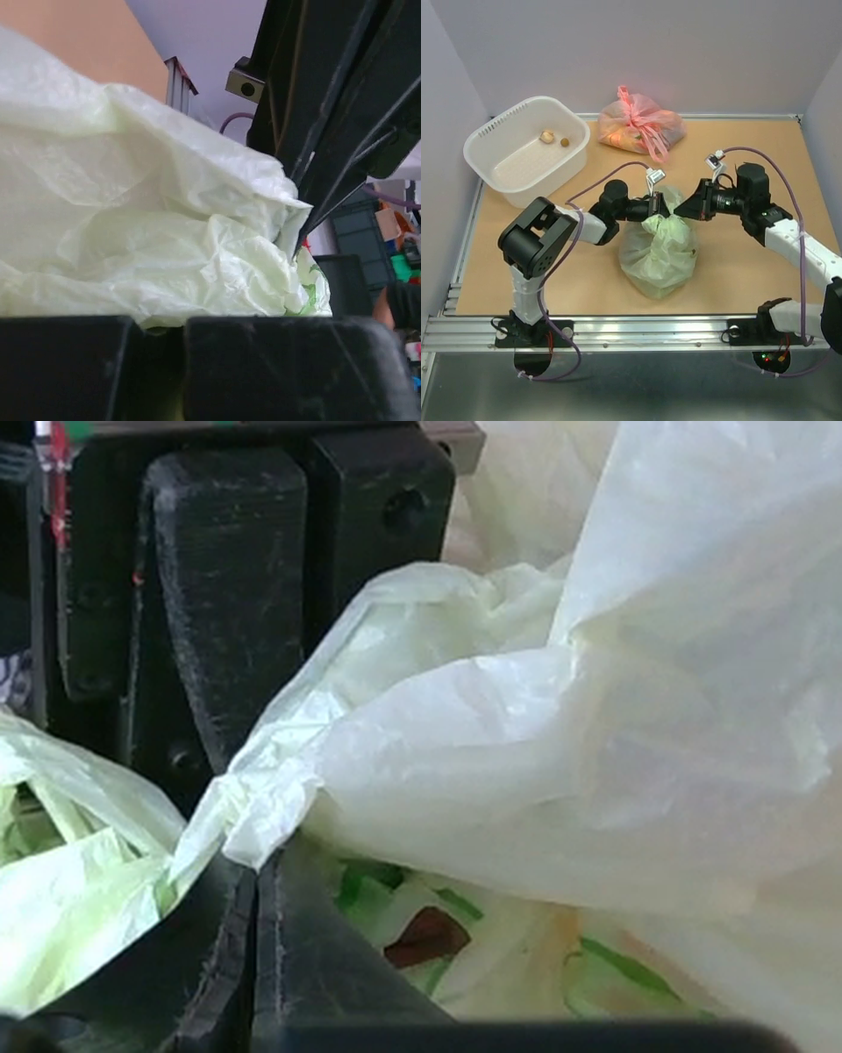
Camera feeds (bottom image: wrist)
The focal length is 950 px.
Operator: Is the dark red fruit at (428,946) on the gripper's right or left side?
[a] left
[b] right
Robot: b
